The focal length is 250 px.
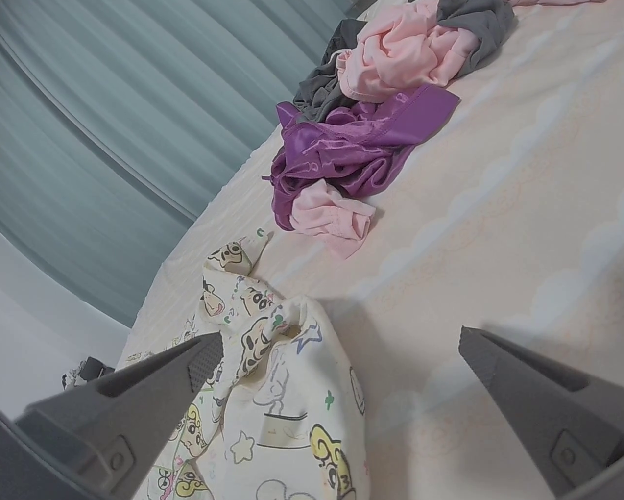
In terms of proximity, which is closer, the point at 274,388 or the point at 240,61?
the point at 274,388

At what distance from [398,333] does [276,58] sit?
1.473m

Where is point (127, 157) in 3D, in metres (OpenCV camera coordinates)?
(-1.170, -0.533, 1.325)

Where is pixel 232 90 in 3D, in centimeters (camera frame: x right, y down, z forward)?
(-45.5, -85.7, 119.6)

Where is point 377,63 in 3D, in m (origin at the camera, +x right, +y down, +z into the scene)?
(0.062, -0.178, 0.198)

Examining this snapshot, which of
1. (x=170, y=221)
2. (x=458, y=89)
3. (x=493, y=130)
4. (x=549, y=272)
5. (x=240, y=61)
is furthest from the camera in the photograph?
(x=170, y=221)

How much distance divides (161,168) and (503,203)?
5.651ft

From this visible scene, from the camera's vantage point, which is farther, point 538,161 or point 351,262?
point 351,262

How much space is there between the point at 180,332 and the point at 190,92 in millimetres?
1334

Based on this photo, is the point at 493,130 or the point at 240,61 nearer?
the point at 493,130

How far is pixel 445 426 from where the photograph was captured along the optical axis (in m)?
0.086

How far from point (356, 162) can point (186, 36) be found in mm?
1487

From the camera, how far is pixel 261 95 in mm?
1233

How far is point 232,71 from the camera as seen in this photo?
1.135m

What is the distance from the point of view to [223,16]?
0.952 meters

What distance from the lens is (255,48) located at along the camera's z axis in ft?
3.533

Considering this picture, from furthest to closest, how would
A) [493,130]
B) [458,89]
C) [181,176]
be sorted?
[181,176], [458,89], [493,130]

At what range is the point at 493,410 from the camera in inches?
2.95

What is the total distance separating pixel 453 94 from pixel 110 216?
2.073 meters

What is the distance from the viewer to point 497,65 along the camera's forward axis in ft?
0.537

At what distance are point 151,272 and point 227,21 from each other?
1809mm

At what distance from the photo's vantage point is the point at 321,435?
103 mm

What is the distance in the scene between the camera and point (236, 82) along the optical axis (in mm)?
1174
